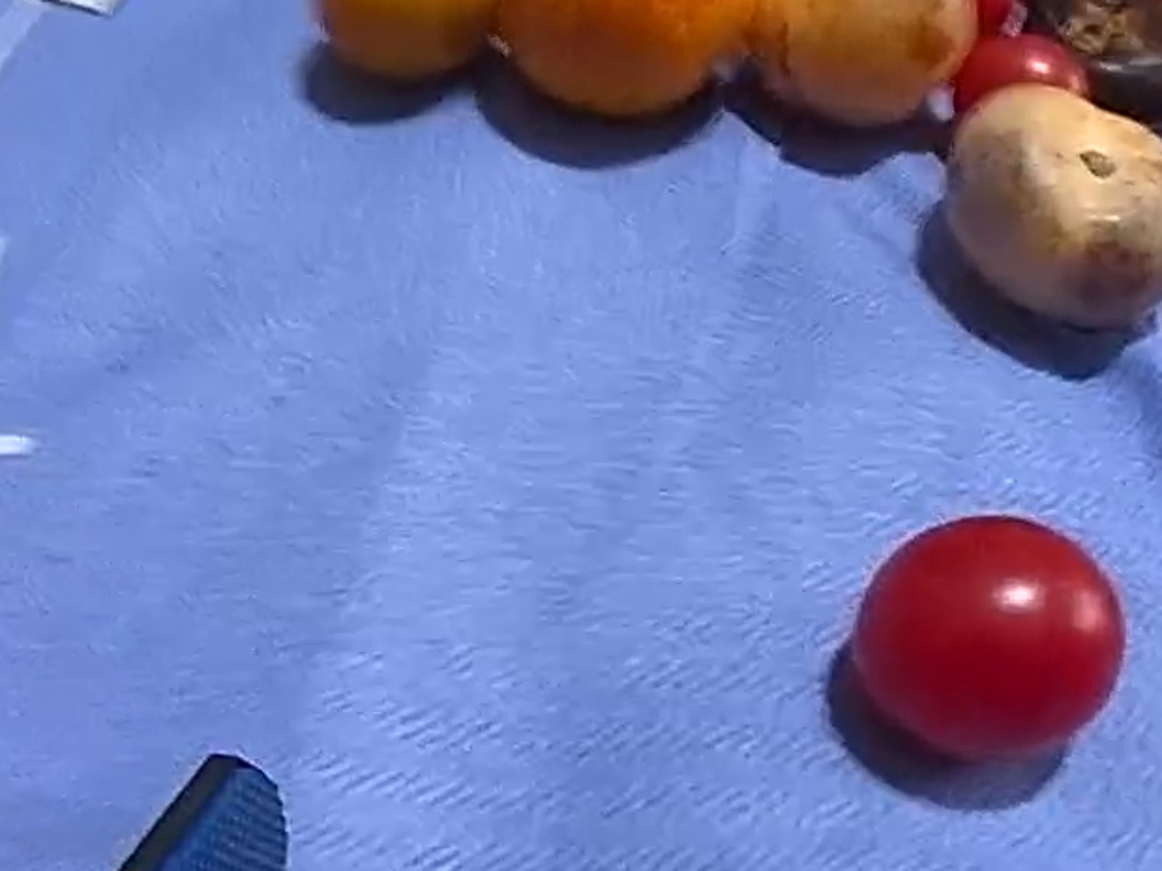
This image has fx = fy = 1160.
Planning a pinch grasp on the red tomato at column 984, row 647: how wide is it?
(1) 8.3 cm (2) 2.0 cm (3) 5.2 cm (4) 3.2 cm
4
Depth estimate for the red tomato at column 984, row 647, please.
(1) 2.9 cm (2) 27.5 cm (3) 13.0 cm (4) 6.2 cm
3
